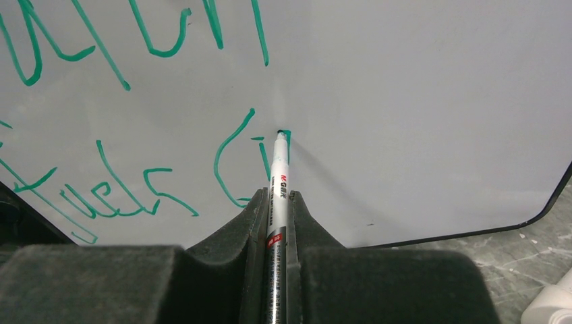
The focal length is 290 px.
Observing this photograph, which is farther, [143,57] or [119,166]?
[119,166]

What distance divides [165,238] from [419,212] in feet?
0.737

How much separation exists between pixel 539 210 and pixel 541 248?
50 millimetres

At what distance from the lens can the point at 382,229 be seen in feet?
0.867

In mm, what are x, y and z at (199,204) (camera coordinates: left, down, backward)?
(74, 35, -235)

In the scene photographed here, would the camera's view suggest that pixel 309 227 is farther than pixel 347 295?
Yes

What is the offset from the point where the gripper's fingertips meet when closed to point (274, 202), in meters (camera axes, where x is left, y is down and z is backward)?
(0.002, 0.000, 0.017)

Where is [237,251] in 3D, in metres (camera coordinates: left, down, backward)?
(0.014, 0.023, -0.074)

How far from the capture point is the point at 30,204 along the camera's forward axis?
0.228 meters

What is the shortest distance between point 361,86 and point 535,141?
0.137 m

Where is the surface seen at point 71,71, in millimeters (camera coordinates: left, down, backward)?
(122, -49, -160)

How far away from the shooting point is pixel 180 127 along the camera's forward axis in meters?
0.186

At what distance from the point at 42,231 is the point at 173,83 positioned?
262 mm

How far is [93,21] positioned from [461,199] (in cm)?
27.7

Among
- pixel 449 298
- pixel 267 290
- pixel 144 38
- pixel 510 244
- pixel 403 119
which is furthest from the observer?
pixel 510 244

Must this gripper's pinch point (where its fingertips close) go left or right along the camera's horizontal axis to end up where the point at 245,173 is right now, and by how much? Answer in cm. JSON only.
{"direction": "left", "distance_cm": 2.8}

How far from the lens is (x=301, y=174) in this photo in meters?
0.216

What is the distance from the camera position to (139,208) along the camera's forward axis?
0.771 feet

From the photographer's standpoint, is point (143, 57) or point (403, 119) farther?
point (403, 119)

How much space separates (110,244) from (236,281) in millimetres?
261

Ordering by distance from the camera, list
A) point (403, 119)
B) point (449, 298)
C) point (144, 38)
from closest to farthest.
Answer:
point (449, 298) → point (144, 38) → point (403, 119)

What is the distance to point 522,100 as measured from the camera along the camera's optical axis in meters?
0.181

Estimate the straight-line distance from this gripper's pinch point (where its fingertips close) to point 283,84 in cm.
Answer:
6.6

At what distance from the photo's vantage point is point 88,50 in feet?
0.501

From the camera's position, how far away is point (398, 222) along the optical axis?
258 millimetres

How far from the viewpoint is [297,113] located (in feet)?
0.595

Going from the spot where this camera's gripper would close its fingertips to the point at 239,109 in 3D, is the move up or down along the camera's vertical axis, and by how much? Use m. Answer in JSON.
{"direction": "up", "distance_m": 0.050}
